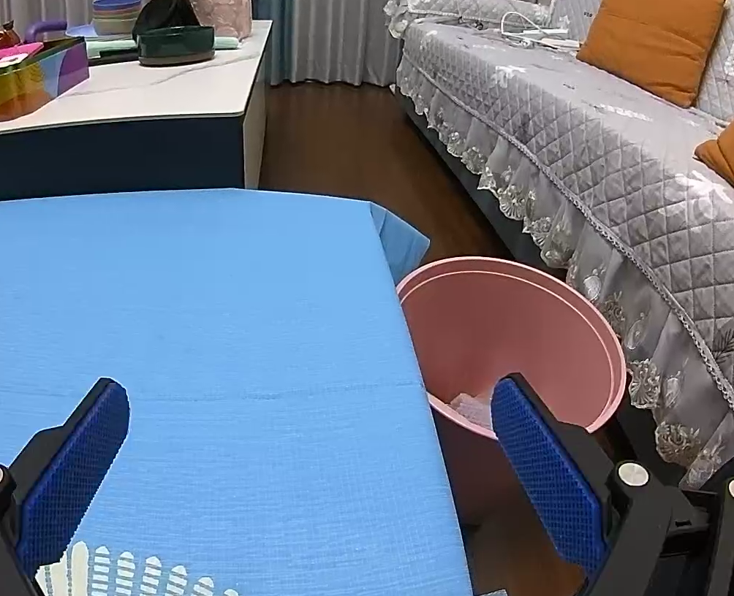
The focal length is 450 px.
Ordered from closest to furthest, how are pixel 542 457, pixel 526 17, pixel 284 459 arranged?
pixel 542 457 → pixel 284 459 → pixel 526 17

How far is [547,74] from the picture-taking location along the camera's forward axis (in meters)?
0.850

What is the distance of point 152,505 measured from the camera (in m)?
0.213

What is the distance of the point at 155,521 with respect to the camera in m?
0.206

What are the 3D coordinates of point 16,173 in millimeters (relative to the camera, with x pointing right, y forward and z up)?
(-427, 412, 147)

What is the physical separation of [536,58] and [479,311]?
95.0 centimetres

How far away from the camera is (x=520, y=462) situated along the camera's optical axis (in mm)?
100

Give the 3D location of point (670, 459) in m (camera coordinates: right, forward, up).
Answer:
(0.392, 0.452, -0.212)

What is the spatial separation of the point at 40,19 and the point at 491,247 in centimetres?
238.8

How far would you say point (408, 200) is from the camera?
3.910ft

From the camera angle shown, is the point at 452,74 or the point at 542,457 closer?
the point at 542,457

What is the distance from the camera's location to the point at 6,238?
0.373 metres

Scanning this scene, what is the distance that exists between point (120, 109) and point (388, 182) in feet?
3.020

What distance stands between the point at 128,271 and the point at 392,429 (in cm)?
26.6

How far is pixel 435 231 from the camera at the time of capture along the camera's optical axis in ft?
3.552

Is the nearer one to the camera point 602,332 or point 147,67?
point 602,332

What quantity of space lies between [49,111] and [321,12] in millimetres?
1882

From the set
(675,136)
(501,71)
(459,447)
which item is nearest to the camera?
(459,447)

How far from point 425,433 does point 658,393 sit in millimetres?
401

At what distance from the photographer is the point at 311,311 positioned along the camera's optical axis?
14.01 inches

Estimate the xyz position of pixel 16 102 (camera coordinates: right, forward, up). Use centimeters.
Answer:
(-43.3, 39.4, 24.0)

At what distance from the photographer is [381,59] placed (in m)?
2.091

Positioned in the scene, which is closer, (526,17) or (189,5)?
(189,5)
